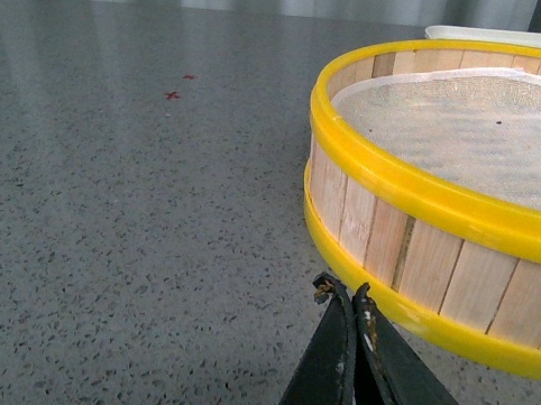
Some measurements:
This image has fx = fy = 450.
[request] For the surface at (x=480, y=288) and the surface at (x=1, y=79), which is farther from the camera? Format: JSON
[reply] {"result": "surface at (x=1, y=79)"}
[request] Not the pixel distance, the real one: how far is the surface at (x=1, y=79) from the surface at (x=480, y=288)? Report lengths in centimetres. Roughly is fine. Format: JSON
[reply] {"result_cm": 42}
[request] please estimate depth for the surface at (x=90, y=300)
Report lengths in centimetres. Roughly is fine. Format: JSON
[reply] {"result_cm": 19}
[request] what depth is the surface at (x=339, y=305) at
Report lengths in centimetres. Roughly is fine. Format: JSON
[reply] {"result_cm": 9}
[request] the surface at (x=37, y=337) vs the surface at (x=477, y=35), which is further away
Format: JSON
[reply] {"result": "surface at (x=477, y=35)"}
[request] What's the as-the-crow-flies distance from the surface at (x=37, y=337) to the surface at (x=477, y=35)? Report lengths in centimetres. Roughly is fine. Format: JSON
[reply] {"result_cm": 60}
